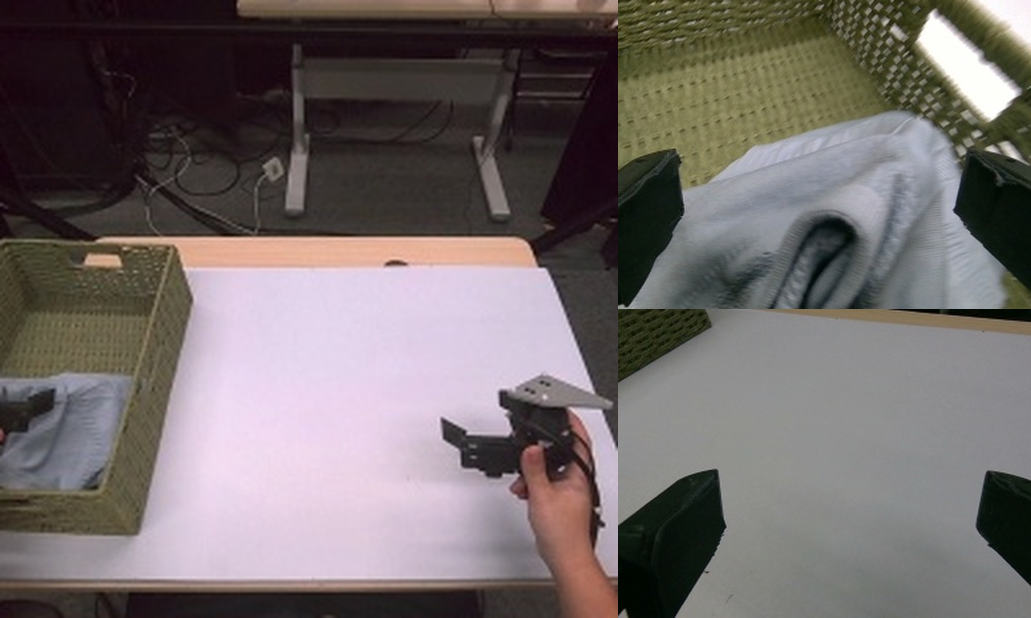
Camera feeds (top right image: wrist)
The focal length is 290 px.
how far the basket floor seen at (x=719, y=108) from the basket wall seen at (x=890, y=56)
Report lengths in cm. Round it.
They're about 16 centimetres apart.

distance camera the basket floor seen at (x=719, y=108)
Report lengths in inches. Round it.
10 inches or so.

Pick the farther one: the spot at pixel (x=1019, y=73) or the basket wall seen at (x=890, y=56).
The basket wall seen at (x=890, y=56) is more distant.

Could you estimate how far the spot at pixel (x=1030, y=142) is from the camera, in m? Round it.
Roughly 0.16 metres.

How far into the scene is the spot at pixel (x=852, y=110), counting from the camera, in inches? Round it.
The depth is 11 inches.

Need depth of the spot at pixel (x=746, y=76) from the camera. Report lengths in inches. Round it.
That's 11 inches.

